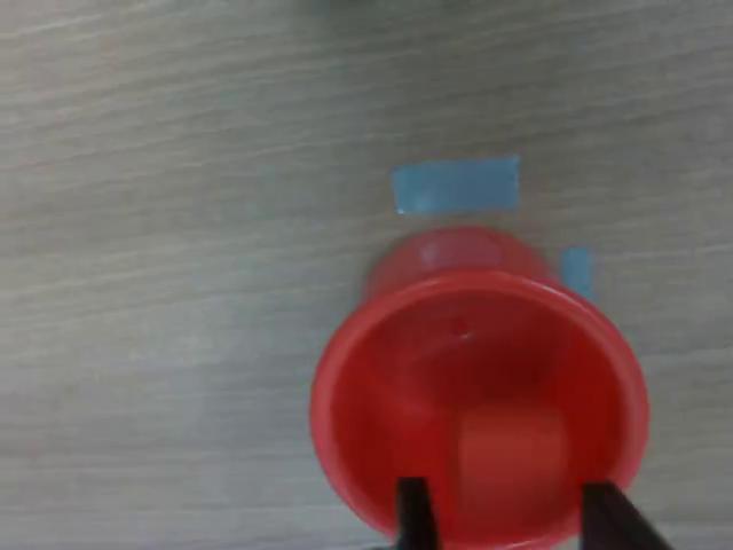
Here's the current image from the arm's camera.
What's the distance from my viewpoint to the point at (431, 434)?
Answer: about 258 millimetres
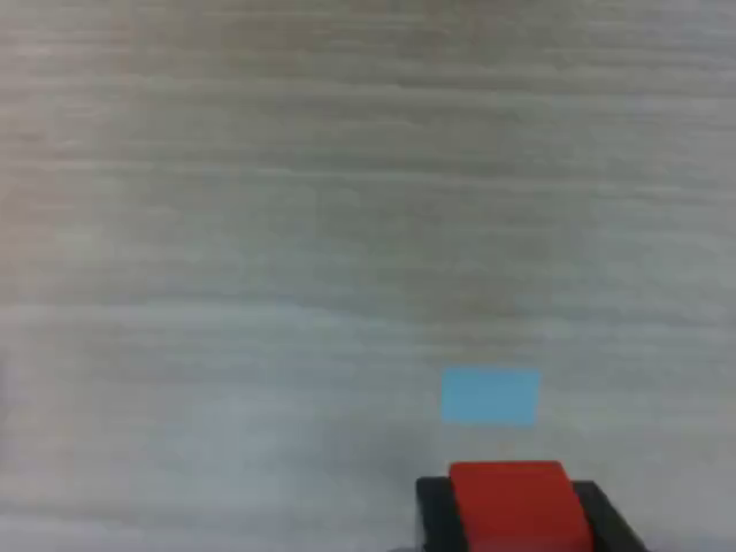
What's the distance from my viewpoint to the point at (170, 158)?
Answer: about 176 millimetres
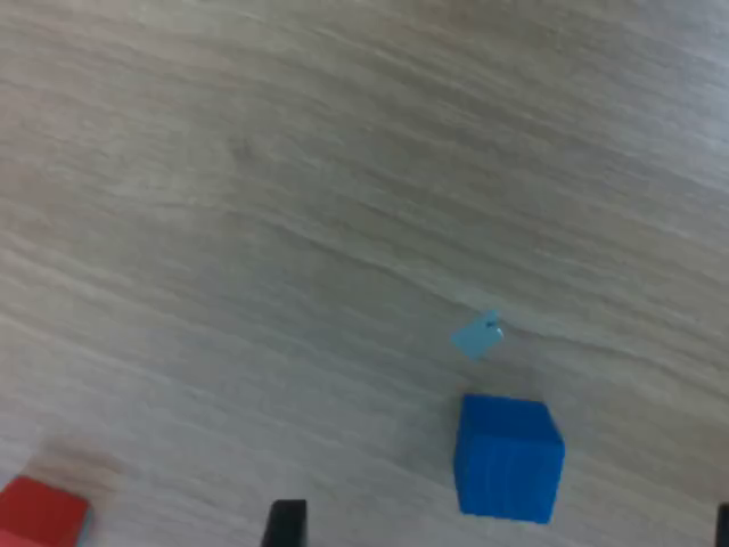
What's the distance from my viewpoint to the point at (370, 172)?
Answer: about 197 millimetres
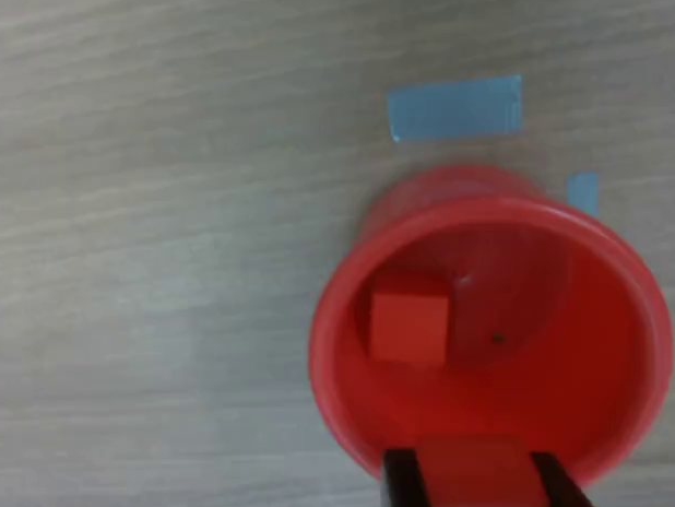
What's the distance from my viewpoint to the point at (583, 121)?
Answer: about 225 millimetres
